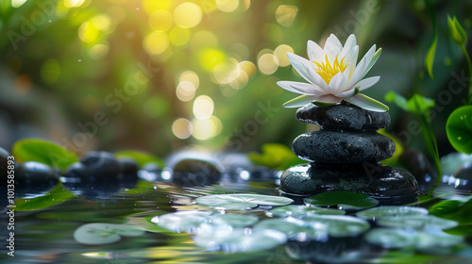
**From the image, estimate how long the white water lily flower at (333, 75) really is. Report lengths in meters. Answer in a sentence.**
Measured along its longest side, the white water lily flower at (333, 75) is about 0.110 meters.

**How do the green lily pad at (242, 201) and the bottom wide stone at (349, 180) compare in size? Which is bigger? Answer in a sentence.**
Comparing the real dimensions of the green lily pad at (242, 201) and the bottom wide stone at (349, 180), the bigger is the bottom wide stone.

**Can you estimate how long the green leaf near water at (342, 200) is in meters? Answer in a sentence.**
The longest measurement of the green leaf near water at (342, 200) is around 0.072 meters.

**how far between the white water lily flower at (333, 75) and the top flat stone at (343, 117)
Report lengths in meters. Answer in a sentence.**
The 3D distance between the white water lily flower at (333, 75) and the top flat stone at (343, 117) comes to 0.046 meters.

